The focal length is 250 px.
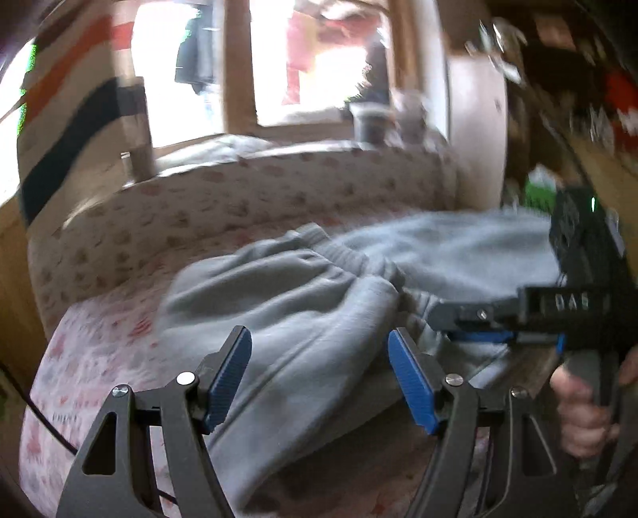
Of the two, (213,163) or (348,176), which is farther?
(348,176)

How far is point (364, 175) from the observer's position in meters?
0.550

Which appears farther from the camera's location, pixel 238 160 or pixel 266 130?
pixel 266 130

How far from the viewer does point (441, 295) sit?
0.758 ft

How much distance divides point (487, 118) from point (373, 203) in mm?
434

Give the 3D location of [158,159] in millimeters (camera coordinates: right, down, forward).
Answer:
(-351, -236, 418)

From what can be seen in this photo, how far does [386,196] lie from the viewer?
60.7 cm

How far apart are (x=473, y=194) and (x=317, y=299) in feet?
2.256

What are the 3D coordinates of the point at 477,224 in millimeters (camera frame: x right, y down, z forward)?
(263, -68, 339)

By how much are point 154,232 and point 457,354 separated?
0.498m

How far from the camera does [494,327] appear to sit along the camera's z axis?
3.92 inches

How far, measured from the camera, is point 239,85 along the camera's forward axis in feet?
1.502

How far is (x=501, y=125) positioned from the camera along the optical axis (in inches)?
17.17

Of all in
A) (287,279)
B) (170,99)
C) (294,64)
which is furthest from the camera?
(294,64)

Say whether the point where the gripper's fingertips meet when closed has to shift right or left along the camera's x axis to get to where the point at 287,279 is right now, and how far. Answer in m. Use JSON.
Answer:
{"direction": "left", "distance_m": 0.022}

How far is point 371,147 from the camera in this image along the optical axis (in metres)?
0.530

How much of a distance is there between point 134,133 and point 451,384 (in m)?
0.497

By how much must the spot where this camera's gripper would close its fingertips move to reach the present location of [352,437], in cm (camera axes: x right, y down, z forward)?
(2.3, 7.9, 0.3)

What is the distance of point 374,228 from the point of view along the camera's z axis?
1.121 feet

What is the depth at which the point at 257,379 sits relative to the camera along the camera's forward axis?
4.37 inches

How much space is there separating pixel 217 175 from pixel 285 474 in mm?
452

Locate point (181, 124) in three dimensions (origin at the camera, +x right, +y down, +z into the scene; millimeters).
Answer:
(-515, -533, 703)

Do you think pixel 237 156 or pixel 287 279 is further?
pixel 237 156

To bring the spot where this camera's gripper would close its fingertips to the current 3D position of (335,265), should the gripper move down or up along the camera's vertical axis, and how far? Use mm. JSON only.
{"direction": "up", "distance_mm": 35}

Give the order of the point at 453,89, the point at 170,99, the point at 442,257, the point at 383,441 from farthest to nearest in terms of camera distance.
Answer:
the point at 170,99 > the point at 453,89 > the point at 442,257 > the point at 383,441

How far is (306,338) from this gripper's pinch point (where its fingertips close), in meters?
0.008

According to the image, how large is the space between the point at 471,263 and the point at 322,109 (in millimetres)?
709
